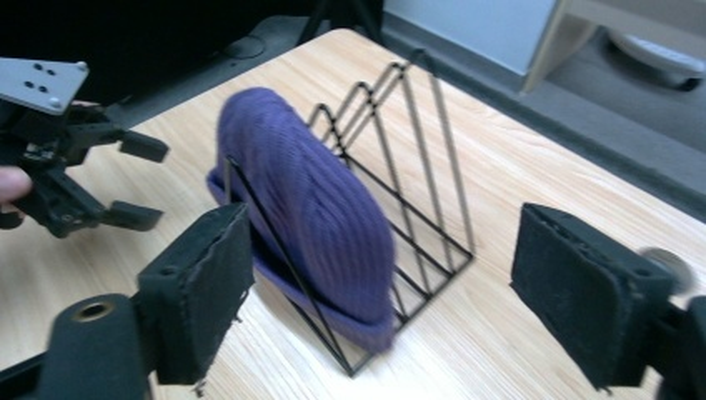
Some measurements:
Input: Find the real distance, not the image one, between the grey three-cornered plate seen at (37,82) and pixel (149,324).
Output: Just about 28.7 centimetres.
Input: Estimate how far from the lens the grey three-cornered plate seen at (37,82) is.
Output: It's about 25.3 centimetres away.
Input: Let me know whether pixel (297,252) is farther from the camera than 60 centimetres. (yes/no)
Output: No.
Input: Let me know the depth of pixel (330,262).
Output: Pixel (330,262) sits about 22.4 centimetres away.
